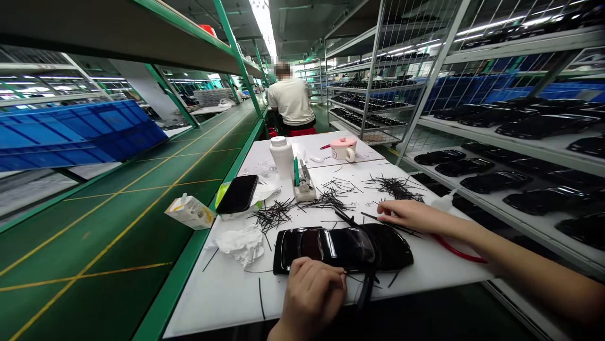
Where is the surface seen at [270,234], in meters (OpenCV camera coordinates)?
(-0.085, 0.190, 0.335)

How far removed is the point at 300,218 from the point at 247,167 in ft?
1.311

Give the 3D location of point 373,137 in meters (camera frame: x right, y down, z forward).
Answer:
(0.834, -0.561, 1.918)

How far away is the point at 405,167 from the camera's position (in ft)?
4.288

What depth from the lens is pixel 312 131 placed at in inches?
70.24

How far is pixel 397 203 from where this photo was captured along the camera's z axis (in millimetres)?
299

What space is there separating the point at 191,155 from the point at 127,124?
486 mm

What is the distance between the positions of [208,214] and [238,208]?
0.304 feet

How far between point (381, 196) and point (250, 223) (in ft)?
1.169

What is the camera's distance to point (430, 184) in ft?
3.097

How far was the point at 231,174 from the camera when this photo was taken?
609 mm

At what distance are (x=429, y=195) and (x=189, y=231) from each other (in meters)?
0.636

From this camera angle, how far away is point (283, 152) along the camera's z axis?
0.441 metres

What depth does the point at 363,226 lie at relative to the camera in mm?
300

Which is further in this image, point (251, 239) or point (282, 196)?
point (282, 196)

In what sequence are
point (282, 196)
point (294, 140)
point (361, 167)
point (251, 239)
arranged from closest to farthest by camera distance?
1. point (251, 239)
2. point (282, 196)
3. point (361, 167)
4. point (294, 140)

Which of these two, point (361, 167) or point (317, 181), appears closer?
point (317, 181)

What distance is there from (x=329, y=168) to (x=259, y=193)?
0.284 metres

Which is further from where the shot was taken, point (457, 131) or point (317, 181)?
point (457, 131)

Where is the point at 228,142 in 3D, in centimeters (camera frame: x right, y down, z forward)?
(-49.5, -22.4, 93.1)

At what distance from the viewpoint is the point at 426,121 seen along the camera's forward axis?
69.9cm

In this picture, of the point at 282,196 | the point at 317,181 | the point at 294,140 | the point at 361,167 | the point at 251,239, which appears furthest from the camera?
the point at 294,140

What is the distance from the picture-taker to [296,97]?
4.816ft
